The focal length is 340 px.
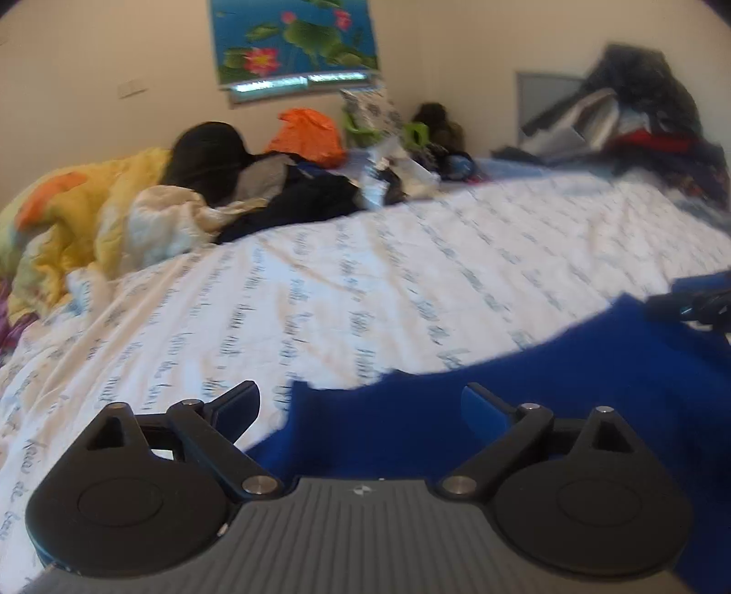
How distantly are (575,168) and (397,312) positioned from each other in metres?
1.614

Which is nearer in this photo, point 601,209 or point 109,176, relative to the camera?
point 601,209

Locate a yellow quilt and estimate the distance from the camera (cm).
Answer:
[82, 214], 53.7 cm

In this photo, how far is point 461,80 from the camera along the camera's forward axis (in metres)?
2.172

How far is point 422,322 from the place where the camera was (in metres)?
0.305

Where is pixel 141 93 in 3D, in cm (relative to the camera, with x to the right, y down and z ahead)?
(-122.8, -119.5, 133.9)

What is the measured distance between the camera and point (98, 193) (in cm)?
58.4

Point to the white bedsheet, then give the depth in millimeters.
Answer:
(365, 283), 378 millimeters

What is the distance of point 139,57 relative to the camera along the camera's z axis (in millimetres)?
1227

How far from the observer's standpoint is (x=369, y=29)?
1.942 metres

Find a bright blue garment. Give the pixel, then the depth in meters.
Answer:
(594, 389), 0.195 meters

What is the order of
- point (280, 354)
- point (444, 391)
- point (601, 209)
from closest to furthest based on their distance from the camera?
point (444, 391) → point (280, 354) → point (601, 209)

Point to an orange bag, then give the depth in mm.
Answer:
[308,135], 1285 mm

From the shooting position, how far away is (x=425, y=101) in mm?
2491

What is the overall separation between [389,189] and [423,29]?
252.7 centimetres

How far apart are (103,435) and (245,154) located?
0.930 meters

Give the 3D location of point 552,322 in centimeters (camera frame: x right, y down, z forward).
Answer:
(17.5, 1.5, 27.7)

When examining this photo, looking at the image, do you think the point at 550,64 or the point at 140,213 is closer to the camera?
the point at 140,213

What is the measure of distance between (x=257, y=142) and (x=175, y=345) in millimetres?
1949

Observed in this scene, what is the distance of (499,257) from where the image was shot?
39.2 centimetres

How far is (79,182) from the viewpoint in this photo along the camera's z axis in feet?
1.803
